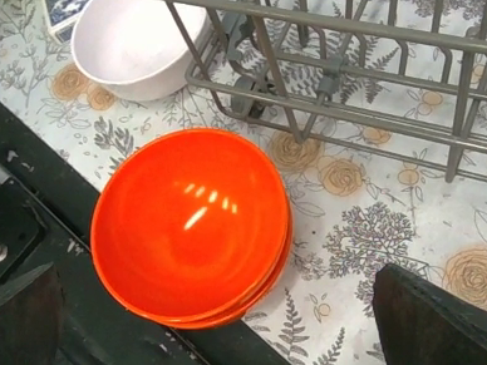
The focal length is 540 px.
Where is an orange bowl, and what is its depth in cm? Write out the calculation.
Position in the image: (190, 216)
Opposite edges: (93, 258), (285, 194)
Size in the image = √((285 - 93)² + (258 - 194)²) = 202 px
Physical size ≈ 11.3 cm
Distance = focal length · physical size / size in the image = 540 · 11.3 / 202 = 30.2 cm
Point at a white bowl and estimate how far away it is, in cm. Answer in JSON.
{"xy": [131, 54], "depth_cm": 44.8}
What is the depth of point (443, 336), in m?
0.101
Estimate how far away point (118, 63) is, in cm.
44.3
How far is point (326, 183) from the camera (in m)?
0.366
